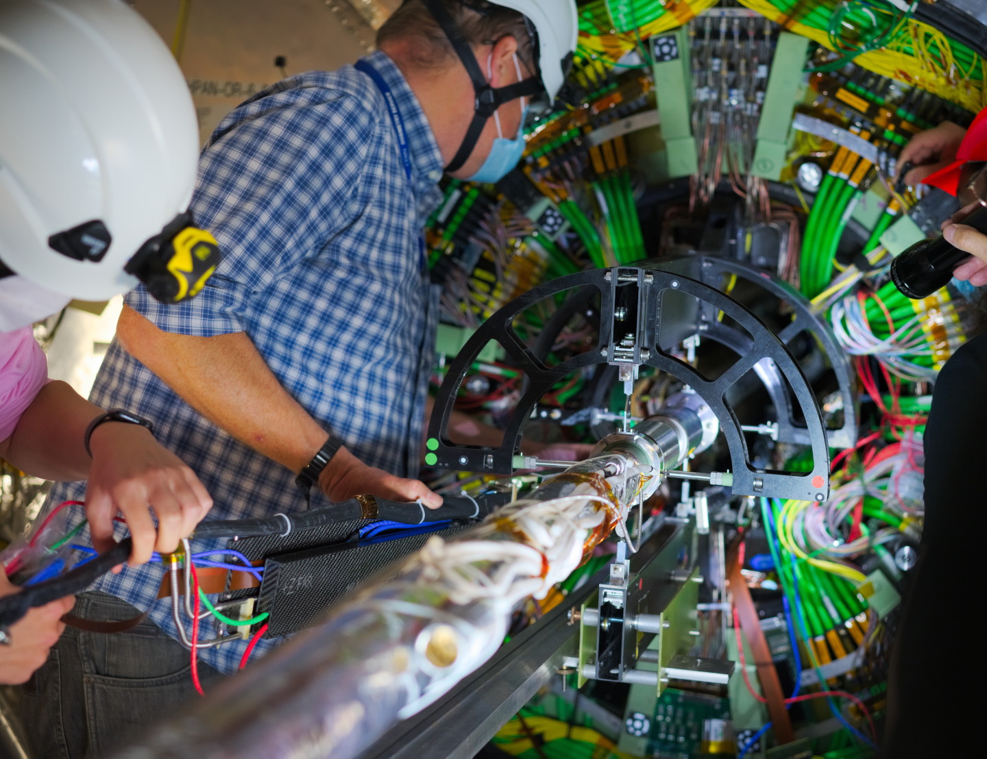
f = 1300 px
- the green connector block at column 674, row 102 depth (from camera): 1.67 m
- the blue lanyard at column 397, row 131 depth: 1.52 m
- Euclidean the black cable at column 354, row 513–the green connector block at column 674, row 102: 0.77 m
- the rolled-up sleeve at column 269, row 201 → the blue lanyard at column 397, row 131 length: 0.23 m
